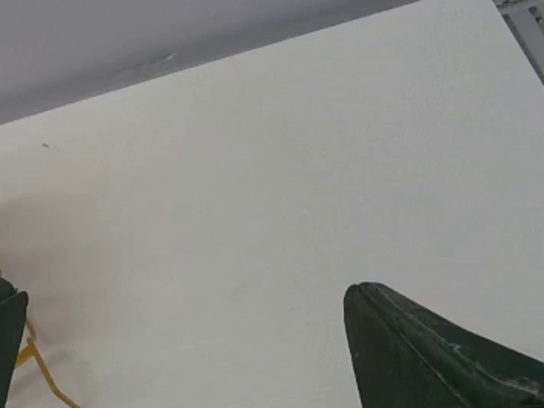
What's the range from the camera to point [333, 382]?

19.7 in.

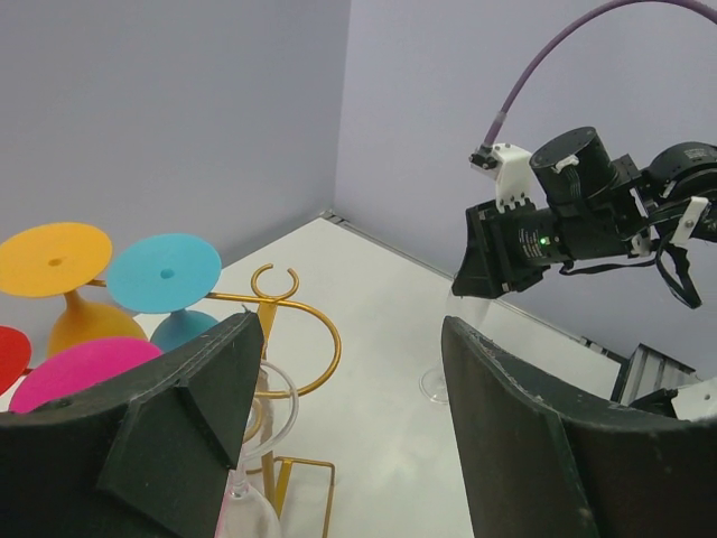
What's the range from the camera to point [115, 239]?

26.8 in.

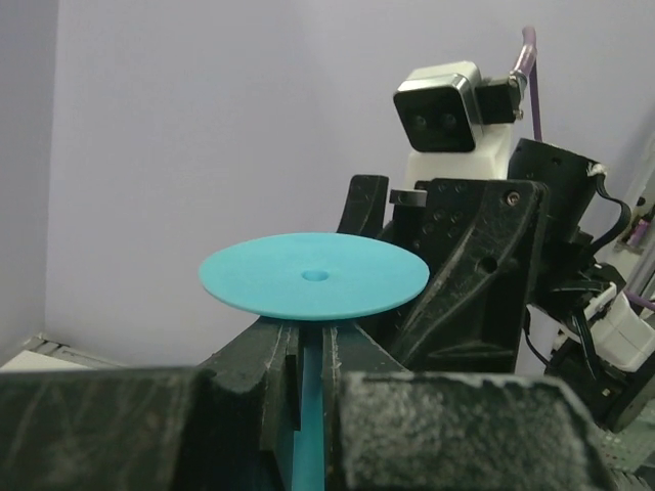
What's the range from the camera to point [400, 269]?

5.0 in.

